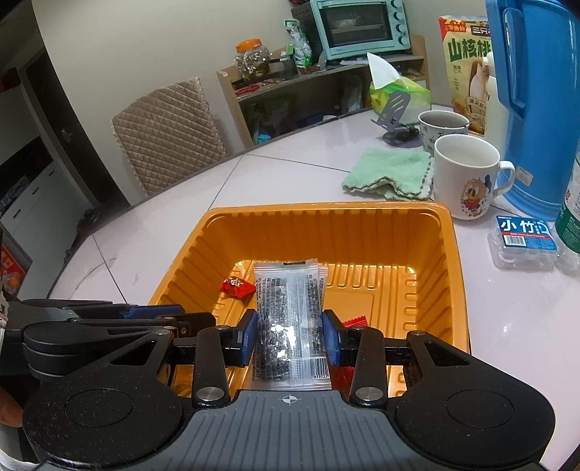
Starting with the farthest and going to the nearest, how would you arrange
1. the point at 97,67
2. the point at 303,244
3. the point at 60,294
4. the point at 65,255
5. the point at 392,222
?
the point at 65,255 > the point at 97,67 > the point at 60,294 > the point at 303,244 > the point at 392,222

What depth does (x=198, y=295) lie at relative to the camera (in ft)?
0.924

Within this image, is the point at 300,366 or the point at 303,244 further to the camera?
the point at 303,244

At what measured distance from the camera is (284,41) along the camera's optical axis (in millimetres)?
1014

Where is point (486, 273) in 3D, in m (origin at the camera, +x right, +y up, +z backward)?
(0.210, -0.025, -0.234)

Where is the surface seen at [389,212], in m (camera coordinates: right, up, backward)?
(0.093, 0.036, -0.241)

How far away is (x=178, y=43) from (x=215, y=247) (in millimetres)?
1201

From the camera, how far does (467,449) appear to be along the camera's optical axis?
3.3cm

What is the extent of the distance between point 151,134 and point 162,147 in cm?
7.7

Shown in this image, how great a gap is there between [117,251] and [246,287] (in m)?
0.333

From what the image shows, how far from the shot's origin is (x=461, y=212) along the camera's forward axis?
0.272 metres

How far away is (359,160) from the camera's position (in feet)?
1.309

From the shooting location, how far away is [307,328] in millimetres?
132

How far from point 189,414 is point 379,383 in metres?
0.047

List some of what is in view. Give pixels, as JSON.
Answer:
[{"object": "clear dark-printed snack packet", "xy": [290, 319]}]

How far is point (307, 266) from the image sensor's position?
0.509 feet

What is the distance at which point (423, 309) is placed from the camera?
216mm

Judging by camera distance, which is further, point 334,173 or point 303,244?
point 334,173
